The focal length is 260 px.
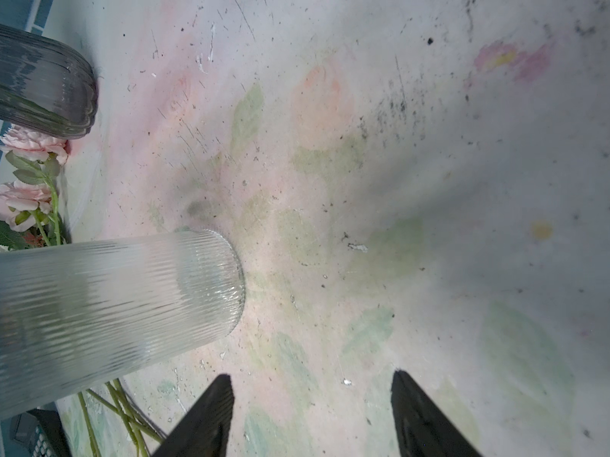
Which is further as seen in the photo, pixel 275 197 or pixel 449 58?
pixel 275 197

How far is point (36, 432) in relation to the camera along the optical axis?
429 millimetres

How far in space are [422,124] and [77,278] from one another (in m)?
0.194

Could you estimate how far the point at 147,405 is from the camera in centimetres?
28.3

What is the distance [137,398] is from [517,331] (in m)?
0.368

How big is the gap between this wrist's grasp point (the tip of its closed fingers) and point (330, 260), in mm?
77

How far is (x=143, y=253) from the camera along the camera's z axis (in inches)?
6.34

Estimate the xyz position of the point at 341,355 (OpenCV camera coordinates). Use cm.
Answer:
(2.3, 7.4, 15.8)

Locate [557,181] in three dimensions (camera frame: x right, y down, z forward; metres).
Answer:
(0.104, -0.018, 0.107)

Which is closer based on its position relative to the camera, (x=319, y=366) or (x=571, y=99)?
(x=571, y=99)

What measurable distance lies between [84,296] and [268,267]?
0.104 meters

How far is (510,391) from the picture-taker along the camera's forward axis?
0.375 ft

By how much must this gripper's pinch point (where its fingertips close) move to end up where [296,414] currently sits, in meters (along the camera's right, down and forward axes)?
(-0.006, 0.068, 0.082)

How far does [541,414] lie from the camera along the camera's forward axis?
109 millimetres

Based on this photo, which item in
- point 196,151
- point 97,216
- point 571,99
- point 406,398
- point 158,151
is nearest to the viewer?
point 406,398

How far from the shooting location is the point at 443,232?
0.128 m

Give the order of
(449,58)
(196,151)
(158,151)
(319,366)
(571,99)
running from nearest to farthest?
(571,99), (449,58), (319,366), (196,151), (158,151)

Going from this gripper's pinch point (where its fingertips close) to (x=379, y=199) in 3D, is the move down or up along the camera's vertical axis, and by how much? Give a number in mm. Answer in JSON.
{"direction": "up", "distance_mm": 68}

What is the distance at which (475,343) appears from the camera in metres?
0.122

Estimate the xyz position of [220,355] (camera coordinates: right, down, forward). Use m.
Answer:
(-0.072, 0.101, 0.217)

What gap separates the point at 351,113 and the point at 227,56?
0.393 feet

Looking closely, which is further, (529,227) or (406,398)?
(529,227)

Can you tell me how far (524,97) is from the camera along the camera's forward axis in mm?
112

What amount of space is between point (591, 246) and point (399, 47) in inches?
4.75

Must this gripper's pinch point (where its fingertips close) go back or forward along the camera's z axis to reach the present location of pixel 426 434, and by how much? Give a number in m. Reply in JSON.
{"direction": "back", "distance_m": 0.027}

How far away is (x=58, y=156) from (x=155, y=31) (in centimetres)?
25.4

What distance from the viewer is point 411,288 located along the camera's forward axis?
0.136 m
